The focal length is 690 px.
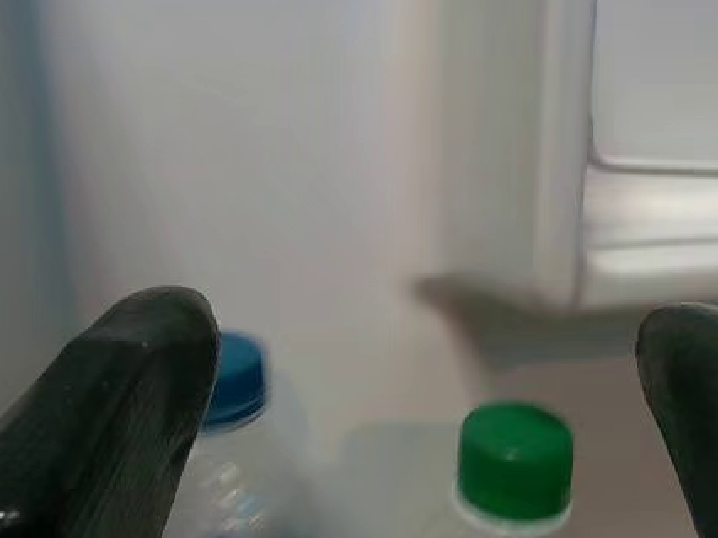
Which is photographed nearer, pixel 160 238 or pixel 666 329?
pixel 666 329

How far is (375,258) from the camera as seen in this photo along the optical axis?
0.21 meters

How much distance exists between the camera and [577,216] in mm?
144

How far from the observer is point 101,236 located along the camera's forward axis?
19.0cm

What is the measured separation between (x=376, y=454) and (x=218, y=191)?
100mm

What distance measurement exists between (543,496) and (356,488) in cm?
7.0

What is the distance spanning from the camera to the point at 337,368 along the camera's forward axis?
0.709ft

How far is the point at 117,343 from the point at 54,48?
0.13 meters

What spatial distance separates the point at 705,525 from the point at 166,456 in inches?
2.58

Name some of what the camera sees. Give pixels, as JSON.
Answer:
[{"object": "blue cap", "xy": [236, 381]}]

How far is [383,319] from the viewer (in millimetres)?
214

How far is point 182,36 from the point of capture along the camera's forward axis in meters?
0.18

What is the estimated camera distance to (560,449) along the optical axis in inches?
7.02

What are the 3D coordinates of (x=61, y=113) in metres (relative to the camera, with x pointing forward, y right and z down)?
(0.178, -0.077, -0.040)

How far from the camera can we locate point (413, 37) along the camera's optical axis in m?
0.18

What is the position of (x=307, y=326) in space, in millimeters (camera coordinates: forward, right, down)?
(209, -15, 17)

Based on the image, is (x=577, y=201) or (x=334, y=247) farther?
(x=334, y=247)

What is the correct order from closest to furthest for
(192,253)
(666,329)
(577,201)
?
(666,329)
(577,201)
(192,253)
